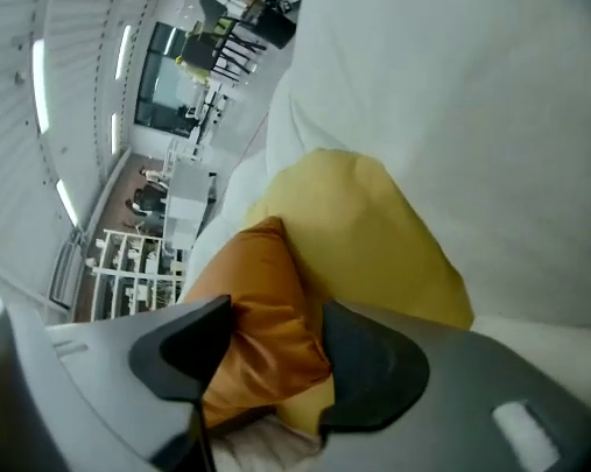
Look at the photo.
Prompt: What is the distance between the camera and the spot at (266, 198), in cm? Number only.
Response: 27.8

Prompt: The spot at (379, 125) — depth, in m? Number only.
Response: 0.116

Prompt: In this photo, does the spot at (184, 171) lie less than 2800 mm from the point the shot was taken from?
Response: Yes

